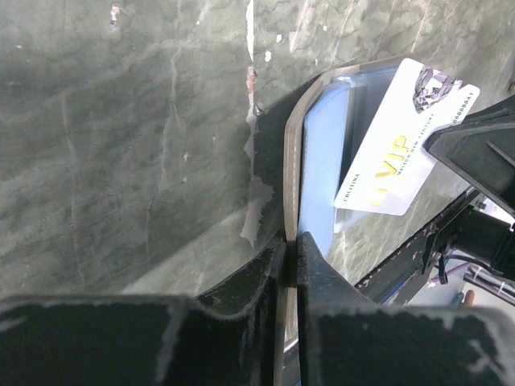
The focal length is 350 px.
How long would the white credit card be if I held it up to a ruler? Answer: At its longest, the white credit card measures roughly 0.088 m.
